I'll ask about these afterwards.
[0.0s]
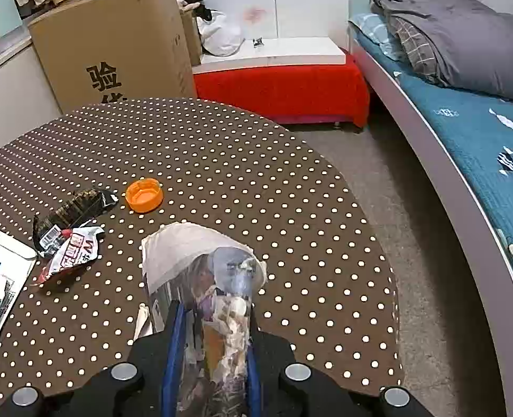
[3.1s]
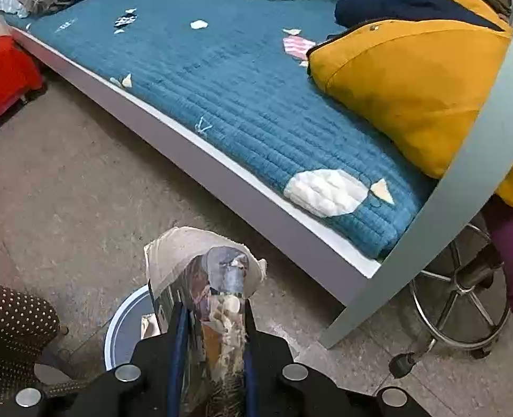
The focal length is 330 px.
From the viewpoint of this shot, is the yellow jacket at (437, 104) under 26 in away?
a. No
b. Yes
b
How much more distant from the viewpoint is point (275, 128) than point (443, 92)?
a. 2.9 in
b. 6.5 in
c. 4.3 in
b
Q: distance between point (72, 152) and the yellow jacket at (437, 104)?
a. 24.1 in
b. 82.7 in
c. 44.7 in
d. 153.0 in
c
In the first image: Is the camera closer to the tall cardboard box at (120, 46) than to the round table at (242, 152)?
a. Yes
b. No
b
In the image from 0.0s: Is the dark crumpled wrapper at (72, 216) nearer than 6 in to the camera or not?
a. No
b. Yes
a
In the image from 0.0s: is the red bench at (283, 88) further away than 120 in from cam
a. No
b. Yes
a
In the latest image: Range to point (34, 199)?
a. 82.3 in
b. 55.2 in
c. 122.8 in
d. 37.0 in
d
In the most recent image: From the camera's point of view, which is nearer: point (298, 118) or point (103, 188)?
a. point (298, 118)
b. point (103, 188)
a
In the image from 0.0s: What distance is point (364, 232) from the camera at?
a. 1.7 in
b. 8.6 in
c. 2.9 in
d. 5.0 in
b
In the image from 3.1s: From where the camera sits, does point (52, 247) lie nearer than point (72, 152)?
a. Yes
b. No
a
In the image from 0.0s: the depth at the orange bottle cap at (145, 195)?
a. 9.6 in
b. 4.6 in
a
